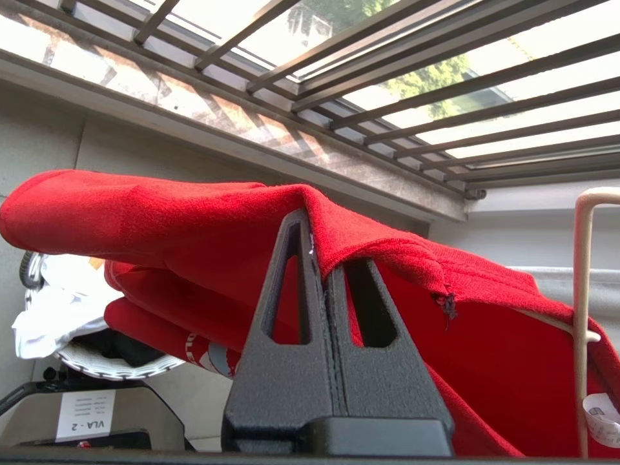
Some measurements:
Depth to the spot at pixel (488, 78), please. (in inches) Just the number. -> 32
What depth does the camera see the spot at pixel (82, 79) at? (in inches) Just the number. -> 32
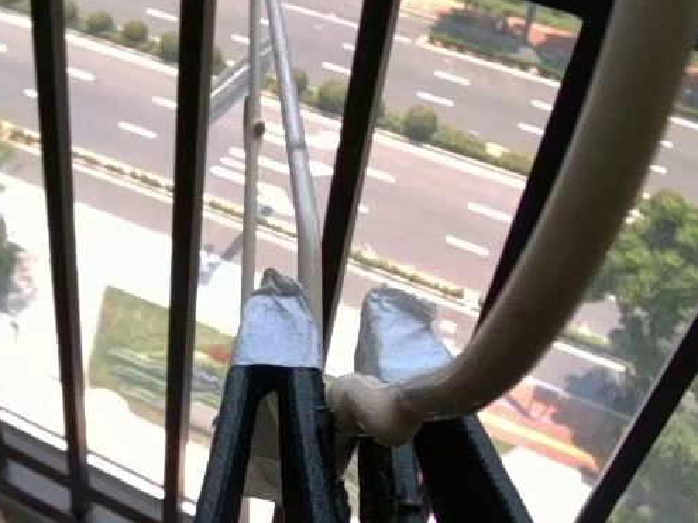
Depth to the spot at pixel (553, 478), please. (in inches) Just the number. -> 31
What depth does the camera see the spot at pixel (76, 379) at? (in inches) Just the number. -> 39
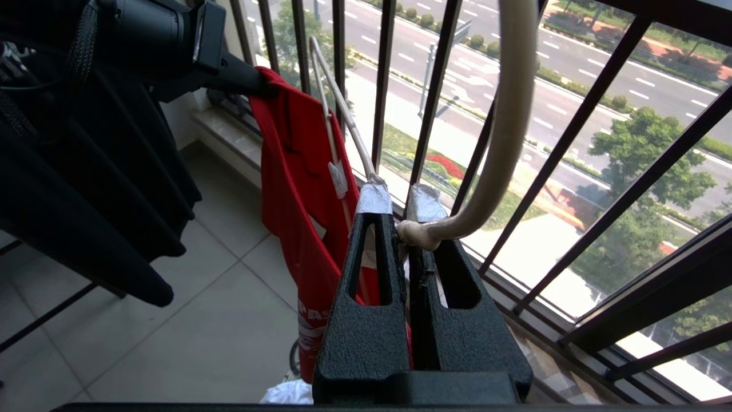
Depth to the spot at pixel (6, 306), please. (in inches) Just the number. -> 50
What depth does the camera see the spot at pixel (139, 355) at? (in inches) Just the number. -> 48
